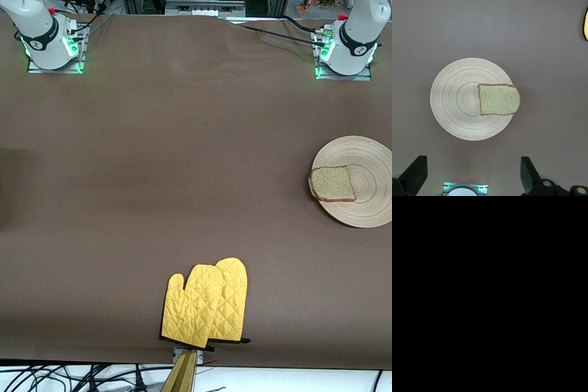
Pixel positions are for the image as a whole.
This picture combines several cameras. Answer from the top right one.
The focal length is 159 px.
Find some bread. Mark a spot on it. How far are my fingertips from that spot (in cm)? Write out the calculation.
Where the fingertips would meet: pixel (474, 159), depth ≈ 16.4 cm
Bread: pixel (499, 99), depth ≈ 54.2 cm
Forward = object depth - fingertip depth = 54.2 - 16.4 = 37.8 cm
Right of the fingertips ≈ 6.0 cm
Down from the fingertips ≈ -6.3 cm
Total distance = sqrt(forward^2 + right^2 + down^2) = sqrt(37.8^2 + 6.0^2 + (-6.3)^2) = 38.8 cm
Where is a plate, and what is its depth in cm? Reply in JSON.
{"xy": [455, 106], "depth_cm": 58.3}
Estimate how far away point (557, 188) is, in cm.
10.2
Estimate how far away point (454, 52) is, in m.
0.543
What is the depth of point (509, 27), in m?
0.521
